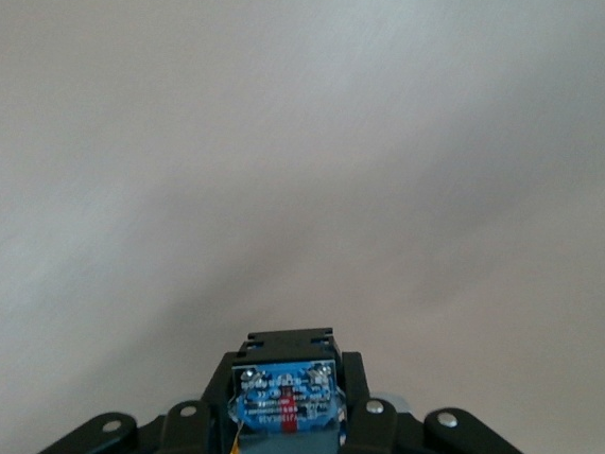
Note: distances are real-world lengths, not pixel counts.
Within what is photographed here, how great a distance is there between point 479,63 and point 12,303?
32.8 cm

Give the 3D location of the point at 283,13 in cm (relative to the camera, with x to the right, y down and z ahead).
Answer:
(-1.0, -12.1, 23.1)

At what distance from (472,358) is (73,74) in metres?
0.311

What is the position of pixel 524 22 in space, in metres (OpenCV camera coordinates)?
(0.130, -0.120, 0.232)

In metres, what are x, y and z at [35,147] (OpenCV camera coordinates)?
(-0.158, -0.047, 0.248)

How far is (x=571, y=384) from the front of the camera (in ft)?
0.942

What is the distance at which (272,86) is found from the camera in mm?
241

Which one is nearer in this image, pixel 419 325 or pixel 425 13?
pixel 425 13

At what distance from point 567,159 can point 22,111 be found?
33.1cm

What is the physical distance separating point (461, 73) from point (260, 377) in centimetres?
20.7

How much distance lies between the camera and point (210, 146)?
9.78 inches

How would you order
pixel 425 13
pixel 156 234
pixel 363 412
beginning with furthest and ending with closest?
pixel 156 234, pixel 425 13, pixel 363 412

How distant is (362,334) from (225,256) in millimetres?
105

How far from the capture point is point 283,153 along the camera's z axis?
0.250 m

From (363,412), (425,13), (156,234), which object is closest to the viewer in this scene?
(363,412)

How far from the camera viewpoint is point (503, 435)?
11.62 inches

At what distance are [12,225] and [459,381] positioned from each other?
31.1 centimetres

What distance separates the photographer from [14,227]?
0.849 feet

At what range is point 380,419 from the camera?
0.110 meters

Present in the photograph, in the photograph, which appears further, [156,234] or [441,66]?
[156,234]

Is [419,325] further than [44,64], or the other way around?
[419,325]

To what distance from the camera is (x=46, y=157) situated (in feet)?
0.818

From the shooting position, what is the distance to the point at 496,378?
0.936 feet
